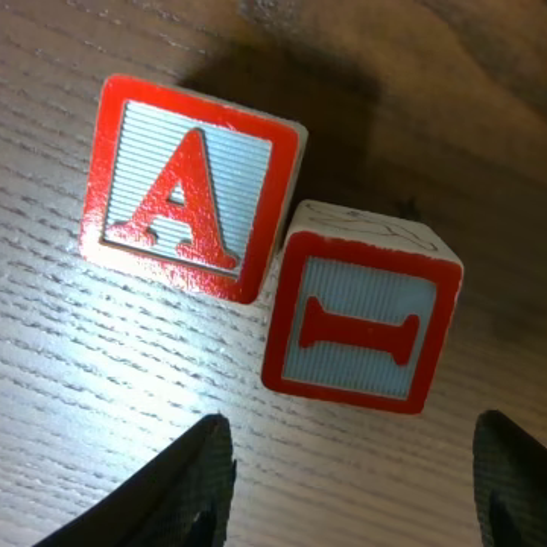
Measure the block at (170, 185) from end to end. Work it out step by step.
Actual size ≈ 3.0 cm
Edge pixels: (92, 165), (283, 215)
Size in pixels = sqrt((283 - 92)^2 + (215 - 165)^2) = 197 px
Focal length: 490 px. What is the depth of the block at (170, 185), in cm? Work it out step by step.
Depth = focal length * actual size / size in pixels = 490 * 3.0 / 197 = 7.5 cm
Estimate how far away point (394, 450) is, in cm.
12.6
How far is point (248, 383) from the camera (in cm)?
11.9
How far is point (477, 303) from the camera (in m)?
0.12
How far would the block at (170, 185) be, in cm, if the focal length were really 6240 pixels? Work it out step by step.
Depth = focal length * actual size / size in pixels = 6240 * 3.0 / 197 = 95.0 cm
